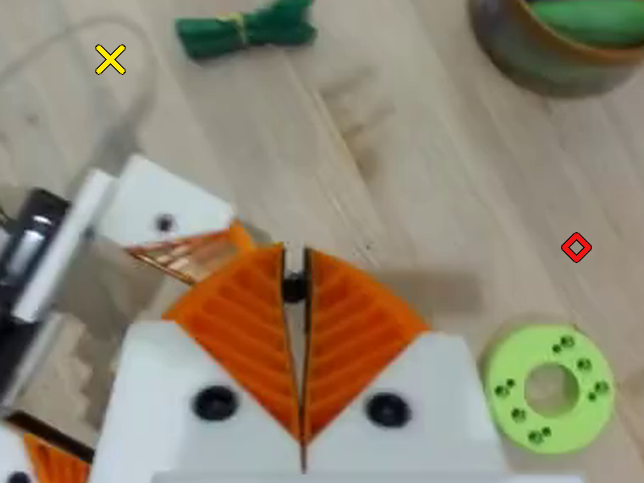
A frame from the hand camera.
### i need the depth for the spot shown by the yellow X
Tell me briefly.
Depth: 45.8cm.

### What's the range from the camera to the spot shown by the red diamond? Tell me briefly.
Looks like 46.9cm.

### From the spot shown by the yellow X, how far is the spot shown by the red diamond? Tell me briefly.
Best guess: 37.1cm.

